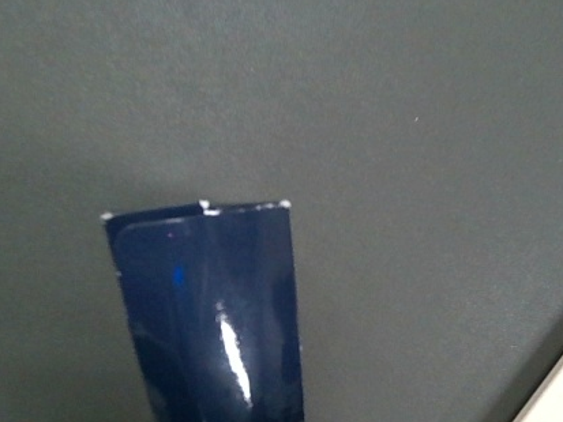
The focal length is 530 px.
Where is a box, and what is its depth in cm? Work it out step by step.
Location: (224, 376)
Edge pixels: (151, 407), (303, 393)
Apparent span = sqrt((303 - 151)^2 + (407 - 393)^2) = 153 px
Real span: about 3.8 cm
Distance from the camera = focal length * real span / apparent span = 530 * 3.8 / 153 = 13.2 cm
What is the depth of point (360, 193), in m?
0.242
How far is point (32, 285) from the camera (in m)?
0.199
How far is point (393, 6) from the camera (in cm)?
24.0
